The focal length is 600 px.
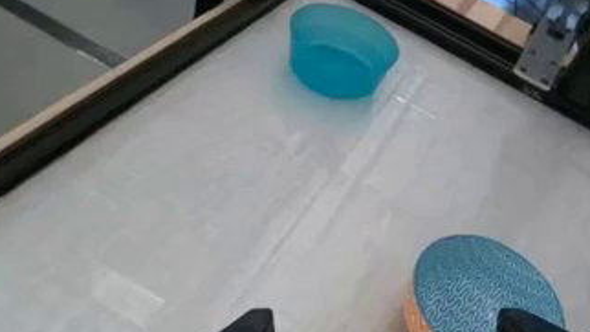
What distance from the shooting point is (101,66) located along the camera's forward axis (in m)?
1.790

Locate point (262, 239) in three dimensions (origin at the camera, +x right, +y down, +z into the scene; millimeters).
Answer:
(-25, 60, 485)

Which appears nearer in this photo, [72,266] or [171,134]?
[72,266]

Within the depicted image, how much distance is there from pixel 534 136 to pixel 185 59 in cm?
41.1

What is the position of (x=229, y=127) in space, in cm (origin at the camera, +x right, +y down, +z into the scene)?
(-6.0, -3.5, 57.2)

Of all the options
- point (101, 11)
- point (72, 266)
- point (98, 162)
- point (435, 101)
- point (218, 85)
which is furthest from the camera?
point (101, 11)

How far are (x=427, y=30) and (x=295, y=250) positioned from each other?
42.5cm

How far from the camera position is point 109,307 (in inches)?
16.09

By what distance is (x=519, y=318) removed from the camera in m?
0.095

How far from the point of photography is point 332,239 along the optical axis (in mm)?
504

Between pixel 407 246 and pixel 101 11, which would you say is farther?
pixel 101 11

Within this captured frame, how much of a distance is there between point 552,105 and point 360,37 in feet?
0.927

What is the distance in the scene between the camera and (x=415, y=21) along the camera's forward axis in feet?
2.592

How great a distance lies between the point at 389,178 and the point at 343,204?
0.223ft

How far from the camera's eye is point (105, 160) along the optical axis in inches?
19.80

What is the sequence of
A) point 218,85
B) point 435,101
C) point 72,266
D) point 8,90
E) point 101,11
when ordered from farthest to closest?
point 101,11 → point 8,90 → point 435,101 → point 218,85 → point 72,266

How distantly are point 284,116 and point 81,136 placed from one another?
19.4 cm

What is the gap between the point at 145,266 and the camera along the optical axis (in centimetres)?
43.9

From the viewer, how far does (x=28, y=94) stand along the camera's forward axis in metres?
1.642

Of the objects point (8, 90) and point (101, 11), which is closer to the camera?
point (8, 90)

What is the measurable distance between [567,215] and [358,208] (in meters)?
0.244

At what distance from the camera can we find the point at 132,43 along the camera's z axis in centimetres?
191.8

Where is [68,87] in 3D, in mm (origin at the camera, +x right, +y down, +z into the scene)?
(-615, -210, 1695)
